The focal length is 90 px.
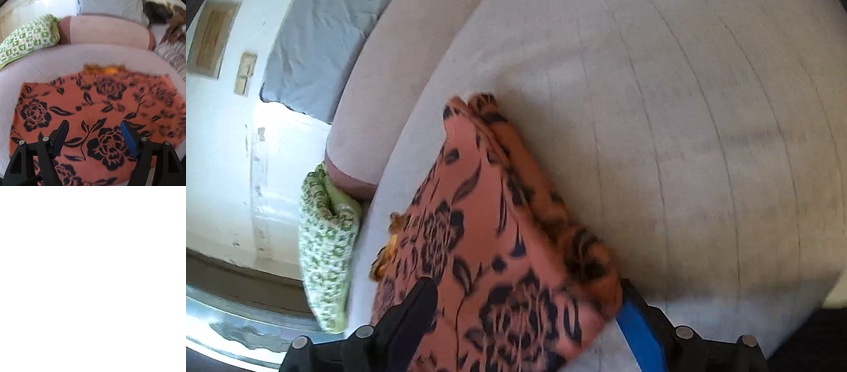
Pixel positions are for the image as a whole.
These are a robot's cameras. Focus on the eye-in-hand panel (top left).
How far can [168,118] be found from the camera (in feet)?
0.466

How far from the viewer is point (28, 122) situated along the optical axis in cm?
13.4

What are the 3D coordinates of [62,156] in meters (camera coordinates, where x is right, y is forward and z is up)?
(-0.048, 0.104, -0.098)

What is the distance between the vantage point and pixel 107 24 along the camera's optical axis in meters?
0.467

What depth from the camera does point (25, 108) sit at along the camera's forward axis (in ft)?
0.490

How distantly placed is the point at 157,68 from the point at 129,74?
0.250 meters

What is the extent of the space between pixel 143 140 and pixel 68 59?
0.348 m

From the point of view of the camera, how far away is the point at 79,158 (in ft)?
0.343

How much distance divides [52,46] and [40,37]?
0.383 feet

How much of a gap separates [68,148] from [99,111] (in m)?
0.084

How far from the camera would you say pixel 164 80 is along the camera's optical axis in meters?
0.236

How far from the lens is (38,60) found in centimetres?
33.4

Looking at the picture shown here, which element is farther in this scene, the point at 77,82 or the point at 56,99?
the point at 77,82

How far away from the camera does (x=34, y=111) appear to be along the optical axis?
0.490 ft

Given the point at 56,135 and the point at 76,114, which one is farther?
the point at 76,114

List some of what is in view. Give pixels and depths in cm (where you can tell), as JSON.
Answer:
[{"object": "green-and-white patterned pillow", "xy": [26, 41]}, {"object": "striped cloth", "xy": [183, 60]}, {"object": "pink bolster", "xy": [106, 34], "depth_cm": 49.6}, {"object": "pale pink bed sheet", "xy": [48, 61], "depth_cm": 32.3}]

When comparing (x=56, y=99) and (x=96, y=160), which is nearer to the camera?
(x=96, y=160)

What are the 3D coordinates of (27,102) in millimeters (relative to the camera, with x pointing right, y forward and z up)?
(-150, 159, -18)
